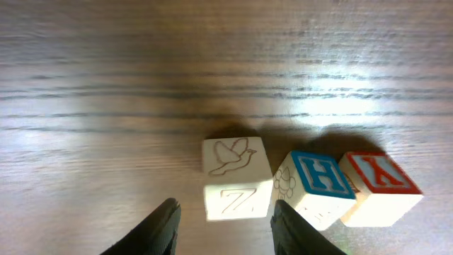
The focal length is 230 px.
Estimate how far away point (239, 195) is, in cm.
9.9
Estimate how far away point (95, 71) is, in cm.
9.0
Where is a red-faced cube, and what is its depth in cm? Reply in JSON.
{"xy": [389, 194], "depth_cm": 10.9}
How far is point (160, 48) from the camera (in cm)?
8.7
